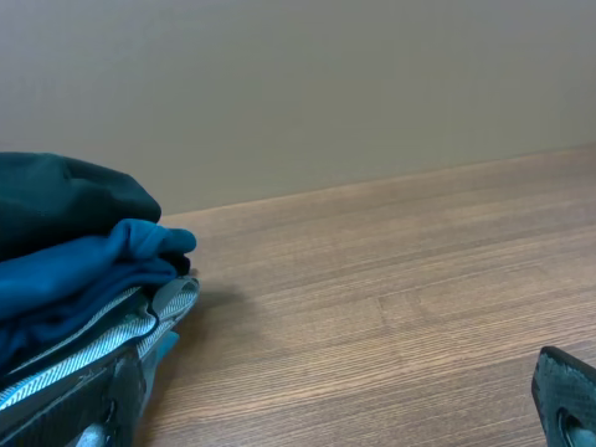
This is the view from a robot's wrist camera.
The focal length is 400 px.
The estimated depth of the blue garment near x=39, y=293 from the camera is 23.6cm.
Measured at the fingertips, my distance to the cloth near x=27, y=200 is 25.6cm.
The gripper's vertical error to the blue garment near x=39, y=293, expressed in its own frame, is 6.8cm down.
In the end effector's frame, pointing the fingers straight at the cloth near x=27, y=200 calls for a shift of 19.8cm left and 2.5cm down.
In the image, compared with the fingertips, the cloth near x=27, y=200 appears higher.
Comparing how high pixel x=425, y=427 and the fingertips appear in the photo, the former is lower.
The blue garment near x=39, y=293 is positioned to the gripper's left.
